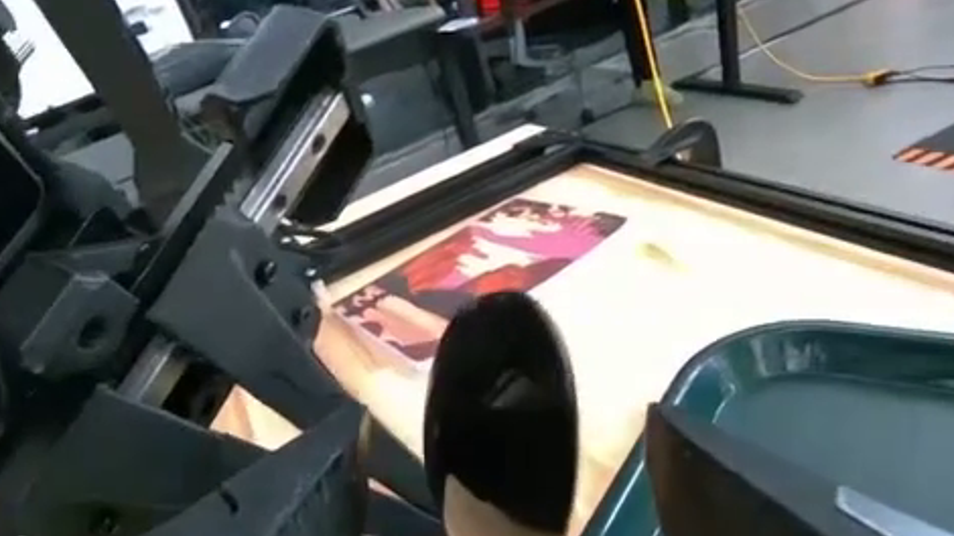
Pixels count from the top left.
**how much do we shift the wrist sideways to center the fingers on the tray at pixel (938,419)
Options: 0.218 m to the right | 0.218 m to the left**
0.218 m to the right

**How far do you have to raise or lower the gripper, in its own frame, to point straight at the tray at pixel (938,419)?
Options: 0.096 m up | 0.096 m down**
0.096 m down

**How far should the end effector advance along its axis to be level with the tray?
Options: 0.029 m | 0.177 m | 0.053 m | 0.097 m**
0.177 m

